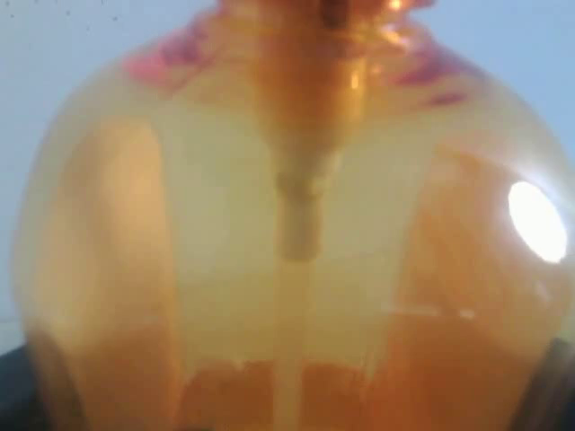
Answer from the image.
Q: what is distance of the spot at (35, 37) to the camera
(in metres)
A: The camera is 0.31 metres from the spot at (35, 37).
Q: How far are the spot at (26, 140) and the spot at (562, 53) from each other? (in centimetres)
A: Approximately 48 centimetres.
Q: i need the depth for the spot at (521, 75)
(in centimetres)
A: I'd estimate 43 centimetres.
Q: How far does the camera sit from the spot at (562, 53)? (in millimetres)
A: Approximately 428 millimetres.
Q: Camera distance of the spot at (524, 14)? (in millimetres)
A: 399 millimetres.
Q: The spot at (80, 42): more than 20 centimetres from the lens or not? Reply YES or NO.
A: YES
